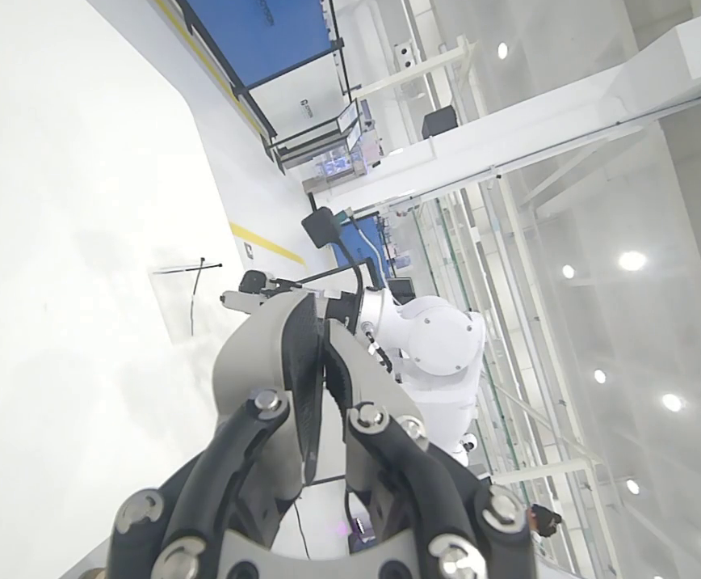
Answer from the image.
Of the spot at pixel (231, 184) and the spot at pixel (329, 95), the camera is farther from the spot at pixel (329, 95).
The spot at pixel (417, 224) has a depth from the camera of 5.25 meters.
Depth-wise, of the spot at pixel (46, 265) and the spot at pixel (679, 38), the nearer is the spot at pixel (46, 265).
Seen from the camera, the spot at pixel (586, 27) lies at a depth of 3.43 meters.
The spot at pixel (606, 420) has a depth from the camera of 4.51 meters.
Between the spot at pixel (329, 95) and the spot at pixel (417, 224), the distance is 2.35 meters.
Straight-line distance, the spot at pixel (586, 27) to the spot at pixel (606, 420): 4.08 meters.
